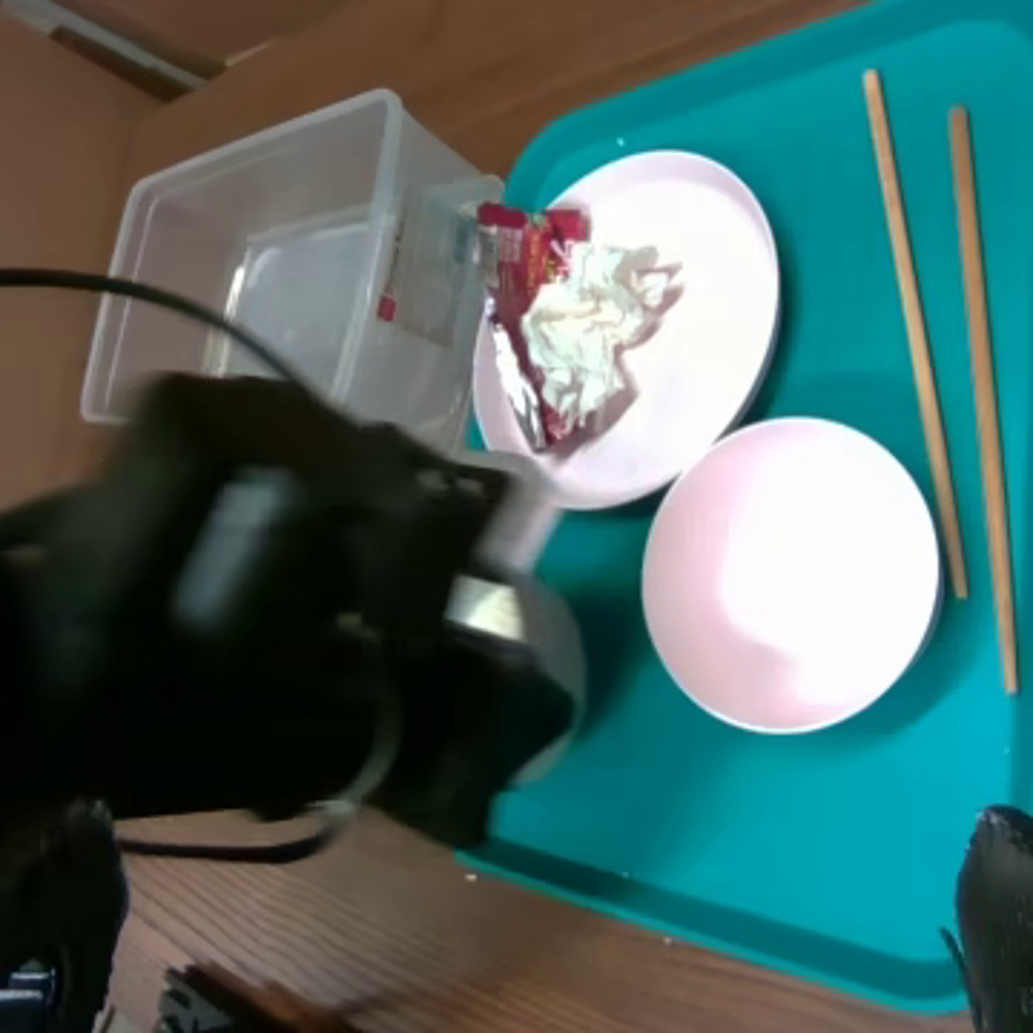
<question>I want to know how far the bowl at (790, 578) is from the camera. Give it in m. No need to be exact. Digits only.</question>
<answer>0.38</answer>
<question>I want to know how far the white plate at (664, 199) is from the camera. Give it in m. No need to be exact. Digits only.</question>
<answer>0.47</answer>
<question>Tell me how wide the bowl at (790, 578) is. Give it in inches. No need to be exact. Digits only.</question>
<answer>5</answer>
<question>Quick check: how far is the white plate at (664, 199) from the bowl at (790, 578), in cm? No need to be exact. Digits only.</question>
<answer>21</answer>
